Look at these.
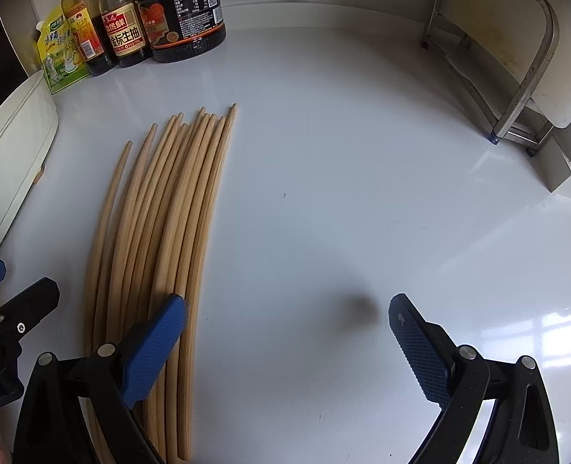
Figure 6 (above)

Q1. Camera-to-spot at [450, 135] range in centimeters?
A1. 17.3

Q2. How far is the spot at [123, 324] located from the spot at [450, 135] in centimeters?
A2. 27.4

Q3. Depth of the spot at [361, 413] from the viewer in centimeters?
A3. 9.6

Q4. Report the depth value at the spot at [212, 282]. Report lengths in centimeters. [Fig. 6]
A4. 12.6

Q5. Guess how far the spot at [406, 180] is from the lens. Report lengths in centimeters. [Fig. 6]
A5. 15.2

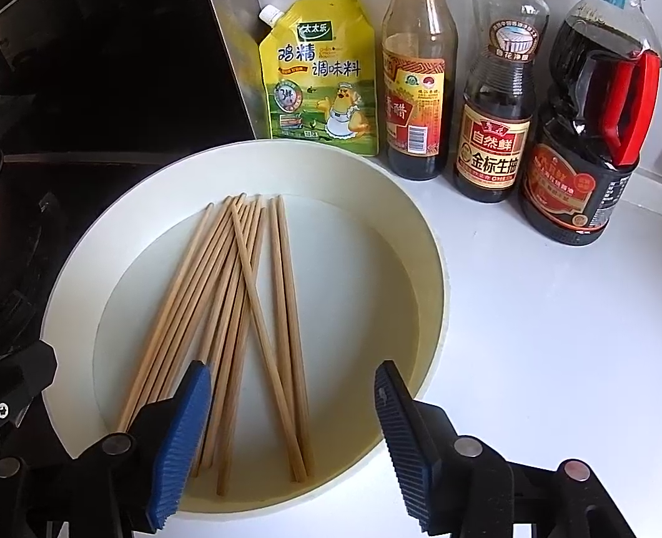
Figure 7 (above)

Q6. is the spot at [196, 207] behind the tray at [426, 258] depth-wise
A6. yes

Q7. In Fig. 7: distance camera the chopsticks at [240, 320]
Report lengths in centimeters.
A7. 27.5

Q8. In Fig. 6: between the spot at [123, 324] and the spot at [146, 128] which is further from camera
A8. spot at [146, 128]

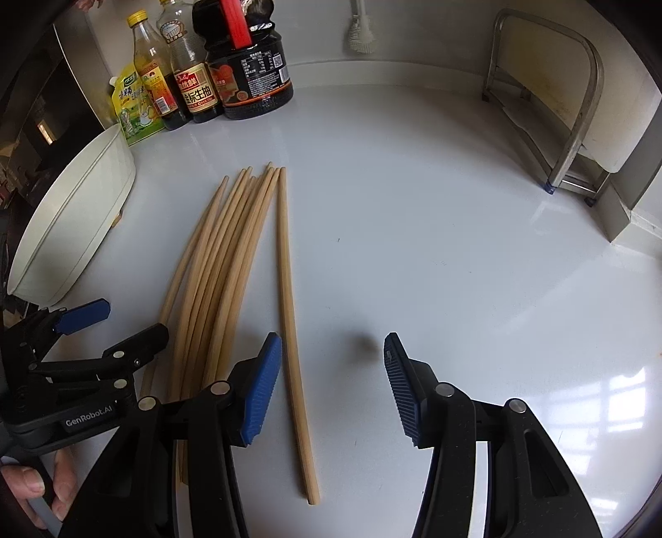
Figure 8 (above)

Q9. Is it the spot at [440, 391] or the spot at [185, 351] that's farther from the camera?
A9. spot at [185, 351]

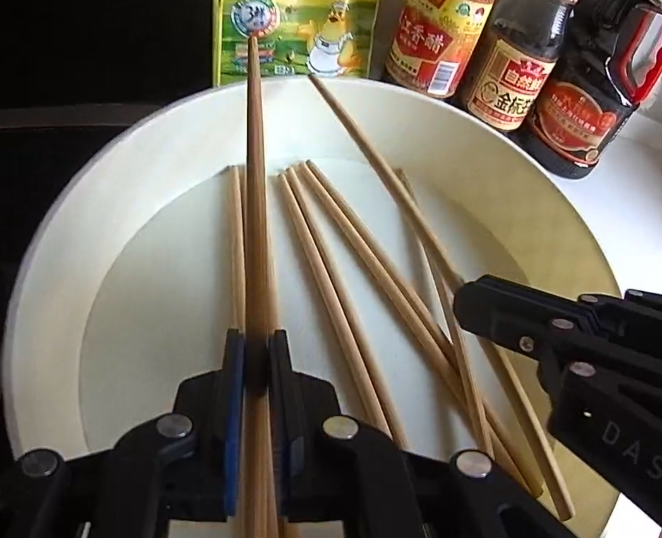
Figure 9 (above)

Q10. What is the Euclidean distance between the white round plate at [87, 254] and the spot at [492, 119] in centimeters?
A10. 32.0

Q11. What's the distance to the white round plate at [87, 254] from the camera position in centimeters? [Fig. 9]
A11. 18.0

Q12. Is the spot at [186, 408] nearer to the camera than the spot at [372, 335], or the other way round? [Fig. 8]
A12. spot at [186, 408]

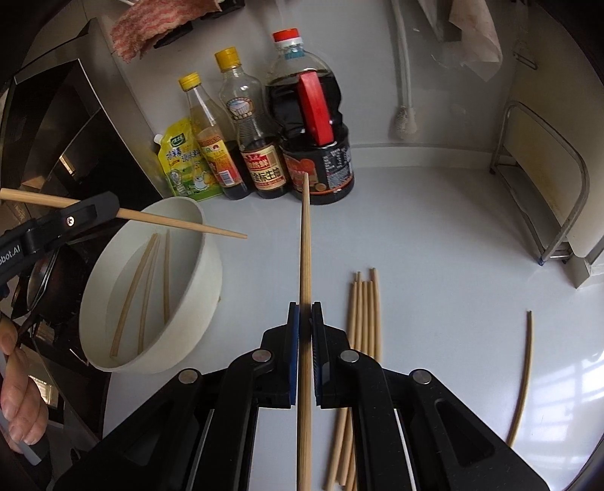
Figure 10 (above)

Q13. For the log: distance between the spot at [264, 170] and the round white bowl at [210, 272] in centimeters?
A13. 18.0

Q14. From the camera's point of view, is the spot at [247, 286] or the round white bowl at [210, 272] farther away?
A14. spot at [247, 286]

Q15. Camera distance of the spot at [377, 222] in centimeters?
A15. 31.1

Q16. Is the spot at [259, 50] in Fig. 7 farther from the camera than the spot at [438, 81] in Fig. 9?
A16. yes

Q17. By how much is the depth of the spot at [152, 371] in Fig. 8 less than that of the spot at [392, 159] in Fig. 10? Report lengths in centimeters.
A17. 22.8

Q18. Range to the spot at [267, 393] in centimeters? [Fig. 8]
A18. 9.4

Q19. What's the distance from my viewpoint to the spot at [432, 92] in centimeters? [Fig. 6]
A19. 20.1

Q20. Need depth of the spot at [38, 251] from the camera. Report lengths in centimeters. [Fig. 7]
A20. 30.7

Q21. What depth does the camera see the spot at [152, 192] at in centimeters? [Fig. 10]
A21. 39.8

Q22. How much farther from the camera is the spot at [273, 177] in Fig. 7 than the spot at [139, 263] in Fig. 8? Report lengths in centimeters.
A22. 15.4

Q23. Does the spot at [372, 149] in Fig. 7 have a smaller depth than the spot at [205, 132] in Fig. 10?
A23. no

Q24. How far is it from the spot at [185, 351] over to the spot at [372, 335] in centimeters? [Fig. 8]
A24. 11.2

